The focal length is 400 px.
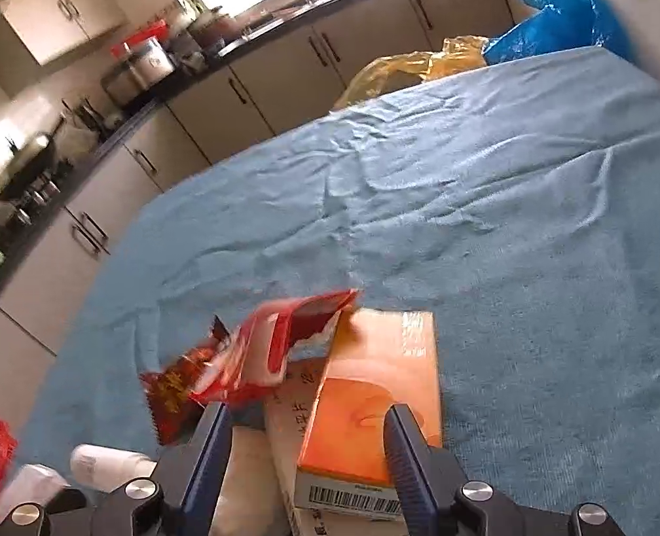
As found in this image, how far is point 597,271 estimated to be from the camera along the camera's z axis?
181mm

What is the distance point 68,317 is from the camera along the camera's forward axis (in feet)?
3.186

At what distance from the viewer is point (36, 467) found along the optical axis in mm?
145

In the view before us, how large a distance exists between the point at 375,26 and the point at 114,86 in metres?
1.147

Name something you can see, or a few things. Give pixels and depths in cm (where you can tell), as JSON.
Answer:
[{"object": "orange carton", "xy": [372, 400]}, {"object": "white wad", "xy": [241, 518], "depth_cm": 13.1}, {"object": "red packet", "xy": [274, 347], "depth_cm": 14.9}]

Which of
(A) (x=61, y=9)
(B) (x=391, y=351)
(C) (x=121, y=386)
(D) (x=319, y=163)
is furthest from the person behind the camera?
(A) (x=61, y=9)

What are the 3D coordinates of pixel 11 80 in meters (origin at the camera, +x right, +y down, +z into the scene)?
(-1.400, -0.904, 1.234)

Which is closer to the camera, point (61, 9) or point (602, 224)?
point (602, 224)

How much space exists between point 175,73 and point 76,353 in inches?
64.22

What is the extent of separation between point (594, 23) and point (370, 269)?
2.104 feet

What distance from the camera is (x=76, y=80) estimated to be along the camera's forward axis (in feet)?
5.527

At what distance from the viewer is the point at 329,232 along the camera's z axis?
1.012 feet

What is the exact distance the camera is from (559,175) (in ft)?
0.796

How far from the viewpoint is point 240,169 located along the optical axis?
0.502 metres

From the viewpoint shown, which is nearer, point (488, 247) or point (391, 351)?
point (391, 351)

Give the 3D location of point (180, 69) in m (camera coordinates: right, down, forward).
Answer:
(-0.680, -0.953, 1.629)

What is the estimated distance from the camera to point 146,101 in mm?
1560

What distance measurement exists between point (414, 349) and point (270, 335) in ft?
0.182
